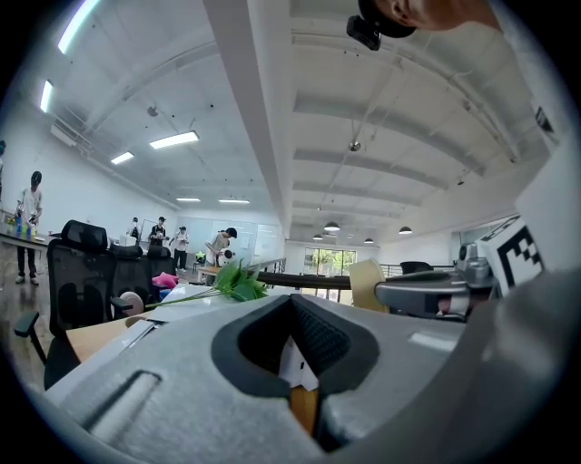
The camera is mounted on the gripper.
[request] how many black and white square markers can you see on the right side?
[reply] there's one marker on the right.
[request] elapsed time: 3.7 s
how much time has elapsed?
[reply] 3.7 seconds
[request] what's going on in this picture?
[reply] it's a fisheye view from a gripper in a big white room, with a table in front, office chairs on the left and several people standing in the background.
[request] Range to the spot at pixel (238, 161)? Use m.
[reply] I'd say 3.44m.
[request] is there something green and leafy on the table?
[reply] yes, there is
[request] Is the separation between the point seen at (367, 277) and the camera under 0.3m? (Y/N)
[reply] Y
